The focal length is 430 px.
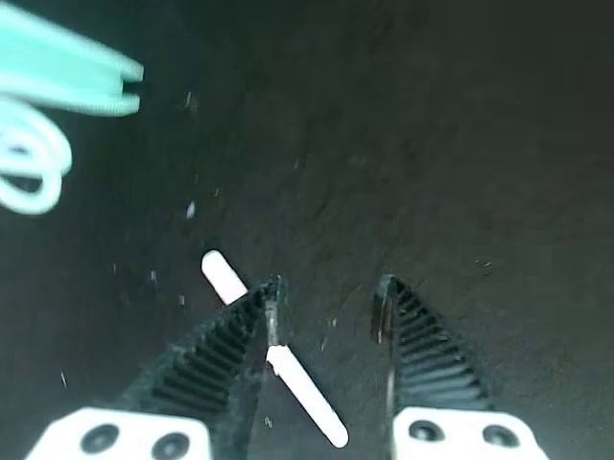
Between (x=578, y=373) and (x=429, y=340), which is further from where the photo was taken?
(x=578, y=373)

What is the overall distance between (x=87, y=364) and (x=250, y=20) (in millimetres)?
218

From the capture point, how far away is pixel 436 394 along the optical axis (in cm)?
8.5

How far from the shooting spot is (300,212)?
252 mm

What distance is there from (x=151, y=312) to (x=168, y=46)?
149 mm

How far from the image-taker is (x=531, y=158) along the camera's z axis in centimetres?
25.7

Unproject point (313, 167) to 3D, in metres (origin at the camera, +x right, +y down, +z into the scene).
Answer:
(0.005, -0.032, 0.247)

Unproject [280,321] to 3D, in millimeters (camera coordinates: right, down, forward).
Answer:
(-7, 29, 128)

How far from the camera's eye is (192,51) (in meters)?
0.23

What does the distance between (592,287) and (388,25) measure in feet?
0.67

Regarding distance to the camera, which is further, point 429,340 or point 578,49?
point 578,49

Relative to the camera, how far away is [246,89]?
0.777 ft

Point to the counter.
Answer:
(460,144)

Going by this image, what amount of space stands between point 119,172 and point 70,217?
3.7cm

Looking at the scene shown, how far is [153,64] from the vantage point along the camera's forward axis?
0.757 feet

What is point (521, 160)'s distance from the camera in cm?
25.7

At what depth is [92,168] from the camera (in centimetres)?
23.8
